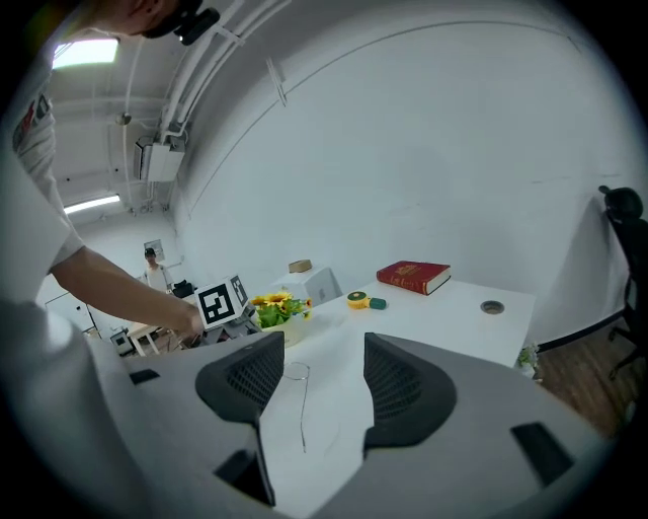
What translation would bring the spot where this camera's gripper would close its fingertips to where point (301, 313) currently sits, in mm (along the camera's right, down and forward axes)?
(-55, 118, 349)

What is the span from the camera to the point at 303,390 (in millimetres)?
255

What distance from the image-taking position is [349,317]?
47.8 cm

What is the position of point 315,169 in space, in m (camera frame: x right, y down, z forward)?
(-0.037, -0.579, 0.913)

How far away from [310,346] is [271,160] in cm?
129.3

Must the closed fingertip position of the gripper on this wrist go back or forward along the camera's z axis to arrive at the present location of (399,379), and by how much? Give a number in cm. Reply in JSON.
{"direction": "back", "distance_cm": 4.8}

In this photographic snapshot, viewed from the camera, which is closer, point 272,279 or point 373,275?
point 373,275

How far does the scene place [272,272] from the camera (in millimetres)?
1400

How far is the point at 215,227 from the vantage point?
1873mm

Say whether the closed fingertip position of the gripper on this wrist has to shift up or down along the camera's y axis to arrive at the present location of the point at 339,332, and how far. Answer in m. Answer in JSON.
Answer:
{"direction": "down", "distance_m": 0.164}

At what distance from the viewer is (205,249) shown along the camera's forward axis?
2285 millimetres

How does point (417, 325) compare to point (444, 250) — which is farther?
point (444, 250)

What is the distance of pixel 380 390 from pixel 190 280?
16.565 ft

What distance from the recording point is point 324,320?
0.504m

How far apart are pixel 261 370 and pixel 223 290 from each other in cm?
19.1

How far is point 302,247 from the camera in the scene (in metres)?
1.134

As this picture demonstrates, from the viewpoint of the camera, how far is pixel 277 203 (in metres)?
1.154

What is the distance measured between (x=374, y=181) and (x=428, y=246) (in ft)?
1.477

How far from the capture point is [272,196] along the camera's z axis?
116.3 cm

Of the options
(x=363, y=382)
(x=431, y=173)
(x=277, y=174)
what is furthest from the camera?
(x=277, y=174)

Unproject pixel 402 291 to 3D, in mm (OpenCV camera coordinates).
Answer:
(308, 124, 532)

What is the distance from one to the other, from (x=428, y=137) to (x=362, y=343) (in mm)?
941

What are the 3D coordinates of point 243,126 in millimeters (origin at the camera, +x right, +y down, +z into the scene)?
(-782, -1336, 1154)

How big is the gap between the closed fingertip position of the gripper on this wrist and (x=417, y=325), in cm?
36.8

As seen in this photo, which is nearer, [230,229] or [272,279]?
[272,279]

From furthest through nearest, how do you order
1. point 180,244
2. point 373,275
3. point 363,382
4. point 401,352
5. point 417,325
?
point 180,244 > point 373,275 > point 417,325 > point 363,382 > point 401,352

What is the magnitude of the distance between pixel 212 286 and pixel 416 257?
34.06 inches
